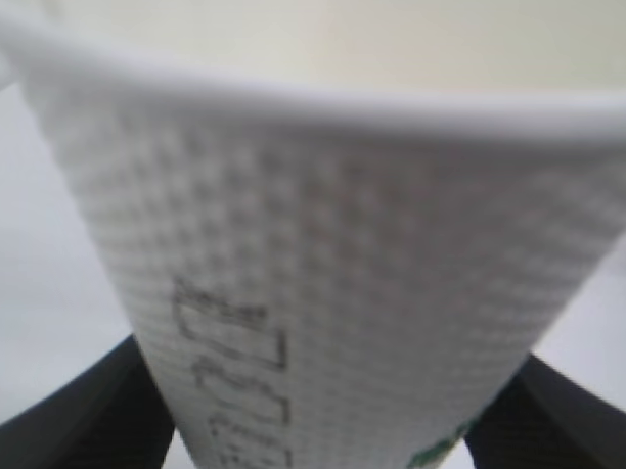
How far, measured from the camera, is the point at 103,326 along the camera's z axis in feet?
0.940

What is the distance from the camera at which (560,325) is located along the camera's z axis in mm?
293

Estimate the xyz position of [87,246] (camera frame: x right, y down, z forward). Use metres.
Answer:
(-0.152, 0.008, 0.339)

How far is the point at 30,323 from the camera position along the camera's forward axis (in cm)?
28.6

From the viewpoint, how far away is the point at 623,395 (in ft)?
0.847

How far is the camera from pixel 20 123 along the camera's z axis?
45.9 cm

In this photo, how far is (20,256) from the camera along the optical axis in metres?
0.327

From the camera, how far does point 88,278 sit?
315 mm

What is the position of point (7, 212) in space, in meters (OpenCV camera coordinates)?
(-0.220, -0.016, 0.363)

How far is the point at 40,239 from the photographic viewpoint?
341 millimetres

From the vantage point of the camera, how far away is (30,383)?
25.7 cm

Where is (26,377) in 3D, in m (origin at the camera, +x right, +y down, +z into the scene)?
(-0.146, 0.073, 0.260)
